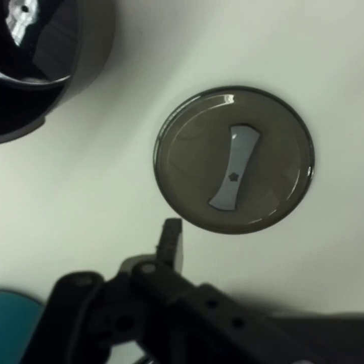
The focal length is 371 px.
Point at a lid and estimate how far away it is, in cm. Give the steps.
Pixel: (233, 160)
Opposite edges: (154, 160), (314, 160)
Apparent span = 314 - 154 = 160 px
Actual span ≈ 11.1 cm
Depth = focal length × actual span / apparent span = 371 × 11.1 / 160 = 25.7 cm
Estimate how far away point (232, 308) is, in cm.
9.1
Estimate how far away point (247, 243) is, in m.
0.293
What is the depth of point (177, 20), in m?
0.222
